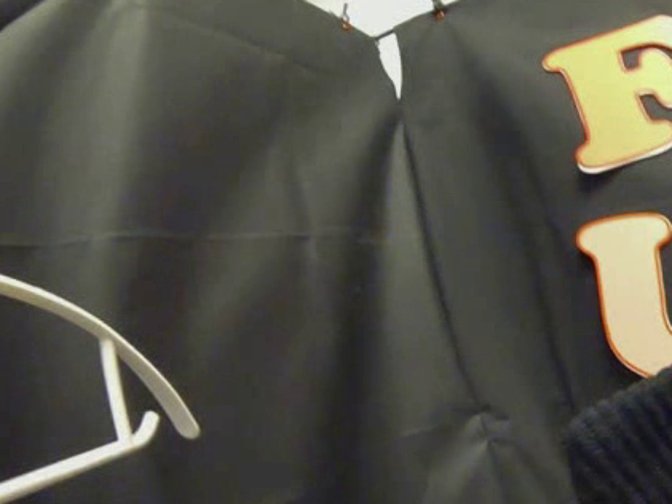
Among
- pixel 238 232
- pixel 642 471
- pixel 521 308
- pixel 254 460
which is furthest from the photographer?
pixel 521 308

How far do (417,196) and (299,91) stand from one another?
36.4 centimetres

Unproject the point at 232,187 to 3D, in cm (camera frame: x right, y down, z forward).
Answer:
(-15.5, -10.8, 73.3)

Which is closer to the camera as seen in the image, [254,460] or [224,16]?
[254,460]

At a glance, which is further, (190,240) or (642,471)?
(190,240)

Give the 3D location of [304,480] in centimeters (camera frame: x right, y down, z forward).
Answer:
(-6.0, 33.0, 61.3)

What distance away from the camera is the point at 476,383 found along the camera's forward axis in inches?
35.90

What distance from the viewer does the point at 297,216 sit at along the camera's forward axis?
2.646 feet

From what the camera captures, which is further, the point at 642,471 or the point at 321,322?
the point at 321,322

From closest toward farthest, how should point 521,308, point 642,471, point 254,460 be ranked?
1. point 642,471
2. point 254,460
3. point 521,308

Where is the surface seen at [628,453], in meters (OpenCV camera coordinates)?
(0.057, 0.046, 0.082)

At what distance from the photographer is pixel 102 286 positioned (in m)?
0.536

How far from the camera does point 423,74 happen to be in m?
1.177

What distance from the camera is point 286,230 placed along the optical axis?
77.7 centimetres

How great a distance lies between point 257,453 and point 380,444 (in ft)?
0.744

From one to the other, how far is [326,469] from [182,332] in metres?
0.287

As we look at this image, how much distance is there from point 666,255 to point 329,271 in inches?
21.03

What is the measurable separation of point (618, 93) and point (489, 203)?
0.348 metres

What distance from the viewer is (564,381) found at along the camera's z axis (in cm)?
77.8

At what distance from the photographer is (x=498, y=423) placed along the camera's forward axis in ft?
2.821

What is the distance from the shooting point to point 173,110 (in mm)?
699

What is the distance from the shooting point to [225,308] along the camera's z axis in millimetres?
649

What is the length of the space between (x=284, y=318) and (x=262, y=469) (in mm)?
234
